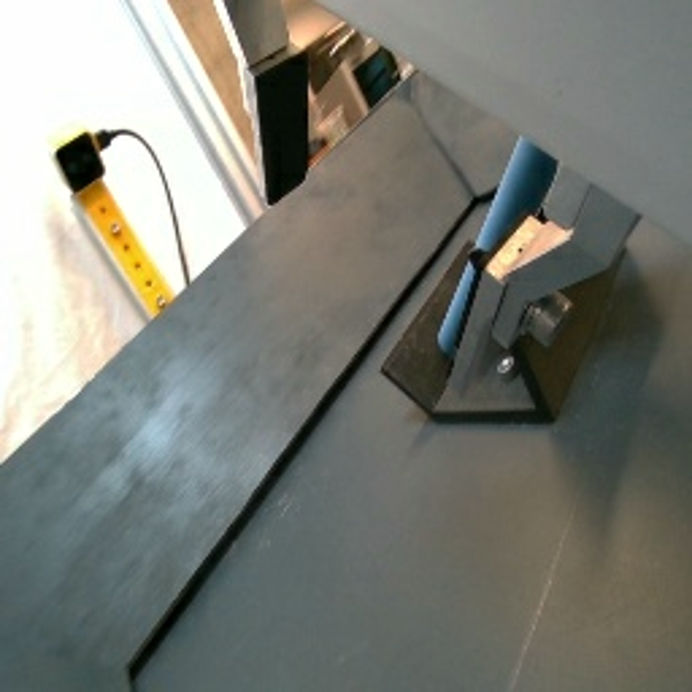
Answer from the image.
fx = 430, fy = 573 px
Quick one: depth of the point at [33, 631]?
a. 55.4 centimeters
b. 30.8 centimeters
b.
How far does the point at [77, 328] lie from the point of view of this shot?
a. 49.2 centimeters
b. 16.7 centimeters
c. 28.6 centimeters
a.
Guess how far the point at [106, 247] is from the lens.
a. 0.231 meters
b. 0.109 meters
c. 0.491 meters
c.
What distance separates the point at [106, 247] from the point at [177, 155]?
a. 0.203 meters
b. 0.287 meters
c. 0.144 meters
c.
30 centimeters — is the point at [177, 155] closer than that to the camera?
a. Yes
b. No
b.
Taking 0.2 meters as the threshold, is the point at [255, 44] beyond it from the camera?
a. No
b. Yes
a.
